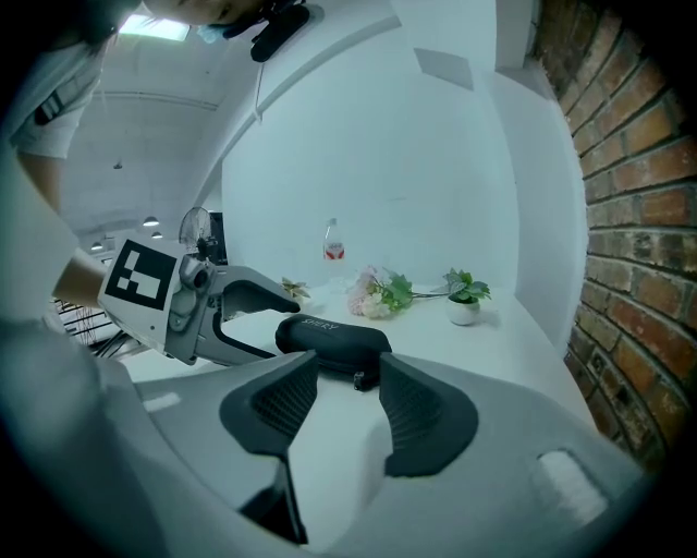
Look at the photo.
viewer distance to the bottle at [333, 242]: 0.454 meters
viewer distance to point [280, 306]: 0.197 meters
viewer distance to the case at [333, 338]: 0.174 meters
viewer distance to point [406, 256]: 0.604 meters
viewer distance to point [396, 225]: 0.602 meters
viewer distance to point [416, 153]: 0.499 meters
